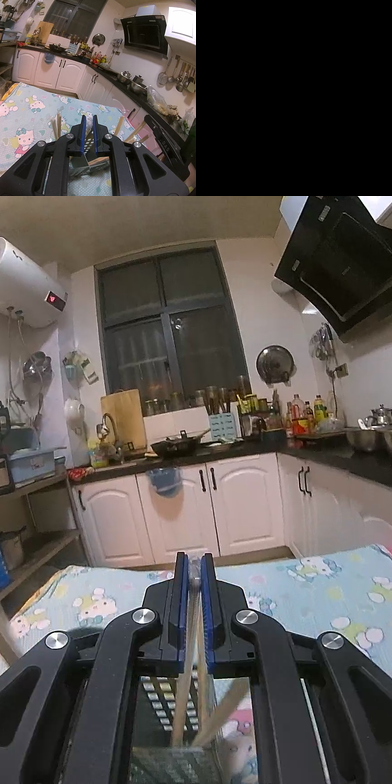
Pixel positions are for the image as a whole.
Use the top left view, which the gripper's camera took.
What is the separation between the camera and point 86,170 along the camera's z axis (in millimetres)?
163

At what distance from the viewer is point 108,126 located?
0.496 meters

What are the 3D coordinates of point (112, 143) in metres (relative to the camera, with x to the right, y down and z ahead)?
(0.013, 0.038, 0.070)

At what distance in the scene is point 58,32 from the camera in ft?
4.845

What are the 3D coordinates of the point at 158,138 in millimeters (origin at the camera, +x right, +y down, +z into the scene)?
(106, 70, 124)

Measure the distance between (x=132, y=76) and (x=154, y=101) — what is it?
931 millimetres

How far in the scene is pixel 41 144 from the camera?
0.060 metres

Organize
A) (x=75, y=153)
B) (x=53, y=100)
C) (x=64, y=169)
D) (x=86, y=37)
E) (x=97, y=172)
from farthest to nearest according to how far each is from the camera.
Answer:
(x=86, y=37) > (x=53, y=100) > (x=97, y=172) > (x=75, y=153) > (x=64, y=169)

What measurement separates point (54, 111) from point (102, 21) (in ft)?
7.477

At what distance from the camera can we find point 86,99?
1.379 meters

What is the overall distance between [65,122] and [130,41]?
5.257 ft

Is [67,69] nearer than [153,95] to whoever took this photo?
No

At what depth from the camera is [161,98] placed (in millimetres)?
568

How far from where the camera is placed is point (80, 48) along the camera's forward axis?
1765 mm

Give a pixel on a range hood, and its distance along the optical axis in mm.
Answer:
(144, 37), 1032 mm

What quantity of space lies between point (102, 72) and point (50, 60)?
0.782m

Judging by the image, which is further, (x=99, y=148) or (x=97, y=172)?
(x=97, y=172)

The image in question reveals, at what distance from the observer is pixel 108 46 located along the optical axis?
200.8 cm
